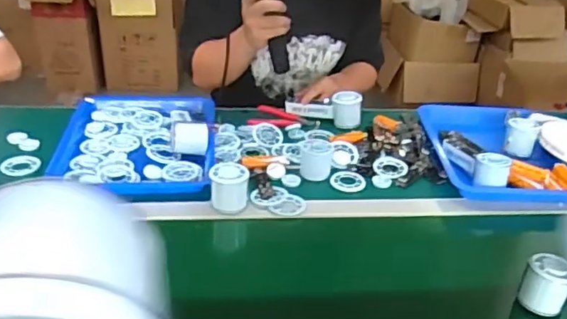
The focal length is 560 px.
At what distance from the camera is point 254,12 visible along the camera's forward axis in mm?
990

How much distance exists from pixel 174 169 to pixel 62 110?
30.3cm

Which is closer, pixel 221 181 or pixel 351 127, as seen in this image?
pixel 221 181

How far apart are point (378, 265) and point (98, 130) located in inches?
24.87

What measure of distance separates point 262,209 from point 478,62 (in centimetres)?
225.9

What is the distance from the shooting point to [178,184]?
87.9 centimetres

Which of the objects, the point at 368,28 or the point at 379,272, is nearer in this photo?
the point at 379,272

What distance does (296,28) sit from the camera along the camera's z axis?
1238mm

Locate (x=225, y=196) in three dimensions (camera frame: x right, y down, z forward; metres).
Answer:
(-0.083, 0.055, 0.818)

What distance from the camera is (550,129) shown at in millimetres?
997

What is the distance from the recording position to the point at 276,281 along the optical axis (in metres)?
1.167

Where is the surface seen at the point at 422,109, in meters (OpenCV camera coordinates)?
(0.277, -0.097, 1.103)

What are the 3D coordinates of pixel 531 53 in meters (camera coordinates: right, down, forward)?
(1.136, -0.481, 2.543)

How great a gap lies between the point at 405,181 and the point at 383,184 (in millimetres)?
37

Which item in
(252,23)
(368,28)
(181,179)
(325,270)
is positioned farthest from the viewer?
(368,28)

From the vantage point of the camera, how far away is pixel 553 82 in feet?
7.995

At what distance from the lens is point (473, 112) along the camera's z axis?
113.8cm

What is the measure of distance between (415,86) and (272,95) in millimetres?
1761

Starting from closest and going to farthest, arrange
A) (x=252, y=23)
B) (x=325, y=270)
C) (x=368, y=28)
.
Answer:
(x=252, y=23) → (x=325, y=270) → (x=368, y=28)

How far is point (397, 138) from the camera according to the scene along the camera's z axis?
3.381ft

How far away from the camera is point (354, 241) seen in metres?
1.203

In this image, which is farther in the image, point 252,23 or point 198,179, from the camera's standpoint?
point 252,23

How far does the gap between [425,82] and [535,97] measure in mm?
576
